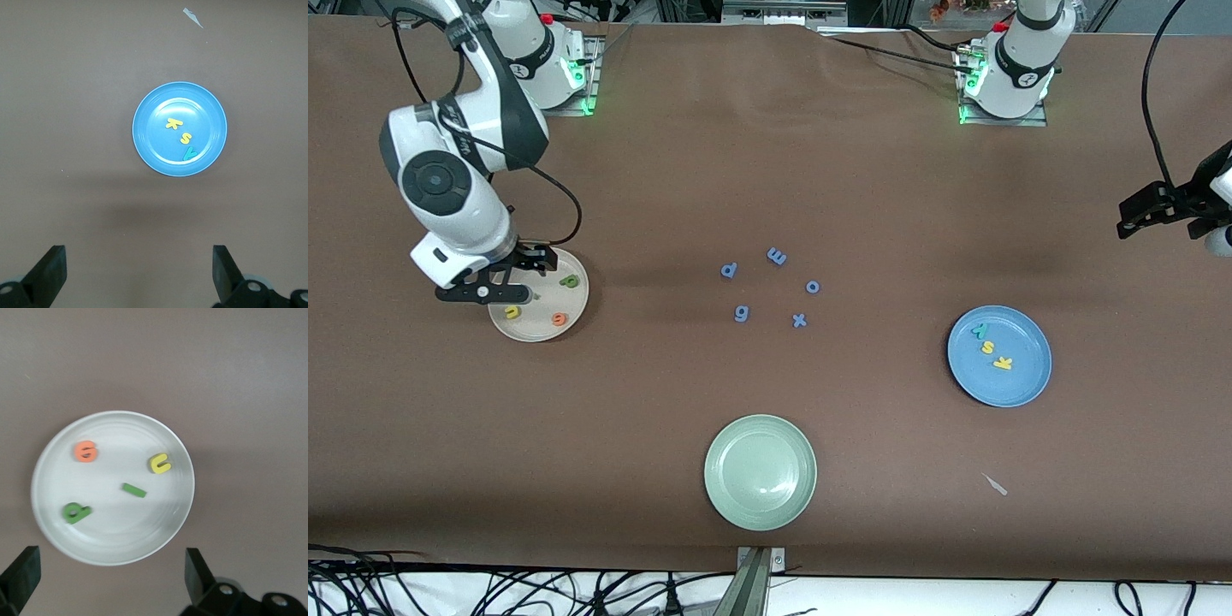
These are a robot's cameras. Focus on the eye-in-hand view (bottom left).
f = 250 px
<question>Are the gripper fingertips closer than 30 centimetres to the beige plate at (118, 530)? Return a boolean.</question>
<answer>true</answer>
